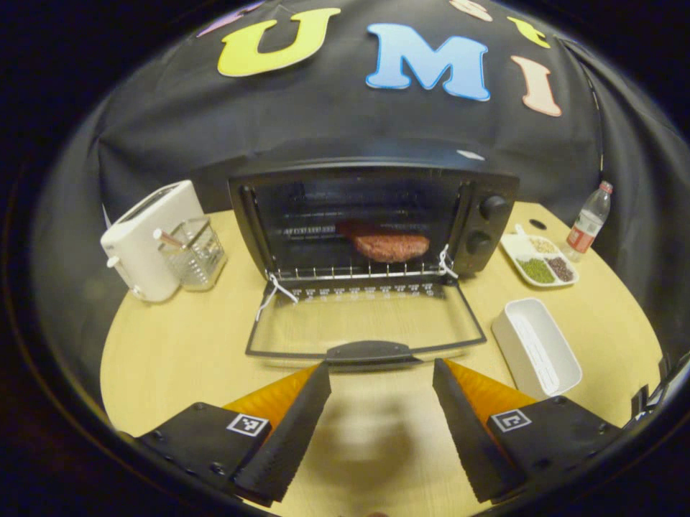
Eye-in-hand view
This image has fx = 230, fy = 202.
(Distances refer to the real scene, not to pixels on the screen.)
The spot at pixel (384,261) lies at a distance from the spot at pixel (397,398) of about 8 inches.
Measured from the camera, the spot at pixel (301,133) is 19 inches away.
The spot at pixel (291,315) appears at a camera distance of 13 inches.
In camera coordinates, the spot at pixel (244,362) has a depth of 10 inches.
